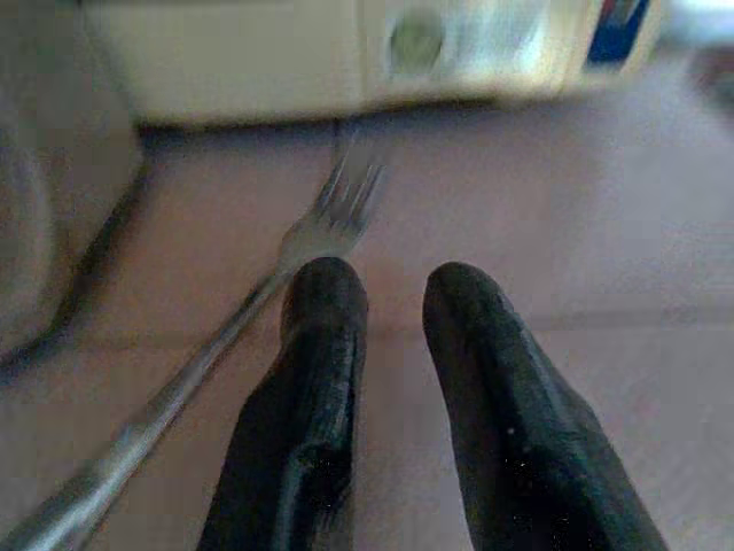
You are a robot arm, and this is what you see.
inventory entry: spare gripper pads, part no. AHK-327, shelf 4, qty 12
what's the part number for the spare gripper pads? it's AHK-327
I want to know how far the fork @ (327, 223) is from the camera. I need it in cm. 16.6
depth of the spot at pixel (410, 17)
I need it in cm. 16.4
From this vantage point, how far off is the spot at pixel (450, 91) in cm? 19.1
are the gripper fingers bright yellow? no, they're black
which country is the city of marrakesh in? marrakesh is in morocco.
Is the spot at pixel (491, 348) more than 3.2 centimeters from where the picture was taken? yes
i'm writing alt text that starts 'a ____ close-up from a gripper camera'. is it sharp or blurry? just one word blurry
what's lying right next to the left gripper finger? a metal fork is lying next to the left finger.
